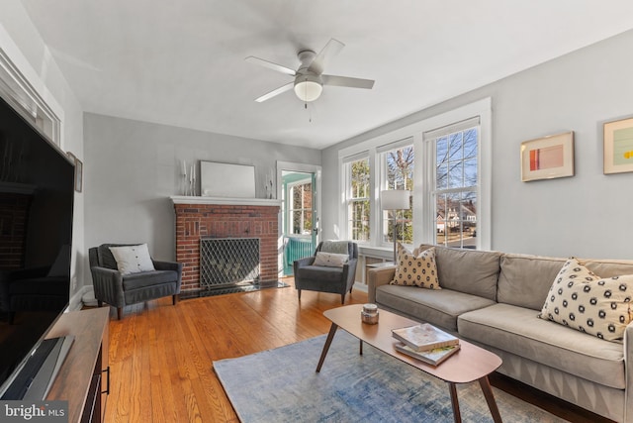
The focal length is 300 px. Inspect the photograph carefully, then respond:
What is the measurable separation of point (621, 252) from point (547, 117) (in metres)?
1.21

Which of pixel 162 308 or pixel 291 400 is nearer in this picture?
pixel 291 400

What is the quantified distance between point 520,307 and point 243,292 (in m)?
3.31

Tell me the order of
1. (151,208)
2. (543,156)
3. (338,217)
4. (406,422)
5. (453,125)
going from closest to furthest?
(406,422) < (543,156) < (453,125) < (151,208) < (338,217)

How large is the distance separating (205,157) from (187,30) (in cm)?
263

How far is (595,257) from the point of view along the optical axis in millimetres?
2303

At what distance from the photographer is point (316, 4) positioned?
1871 mm

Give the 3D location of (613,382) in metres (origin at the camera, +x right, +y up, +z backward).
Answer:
(1.45, -0.84, -1.46)

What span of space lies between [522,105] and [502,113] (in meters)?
0.18

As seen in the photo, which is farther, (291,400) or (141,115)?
(141,115)

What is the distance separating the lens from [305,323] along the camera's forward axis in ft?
10.2

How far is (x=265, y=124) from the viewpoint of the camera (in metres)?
4.27

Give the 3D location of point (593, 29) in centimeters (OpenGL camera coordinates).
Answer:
(199, 131, -214)

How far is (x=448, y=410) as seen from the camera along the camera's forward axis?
1704mm

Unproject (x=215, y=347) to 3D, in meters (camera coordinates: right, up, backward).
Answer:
(-0.86, -1.15, -2.54)

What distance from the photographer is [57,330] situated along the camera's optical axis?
4.55 feet

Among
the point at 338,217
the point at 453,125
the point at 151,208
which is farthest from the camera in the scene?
the point at 338,217

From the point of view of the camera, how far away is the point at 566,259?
229cm

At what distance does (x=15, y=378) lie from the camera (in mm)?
948

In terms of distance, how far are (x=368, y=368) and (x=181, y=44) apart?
2.81 metres

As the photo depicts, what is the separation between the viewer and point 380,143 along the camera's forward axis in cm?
431

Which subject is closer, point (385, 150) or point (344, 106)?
point (344, 106)

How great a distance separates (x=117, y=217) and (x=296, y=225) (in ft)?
10.4
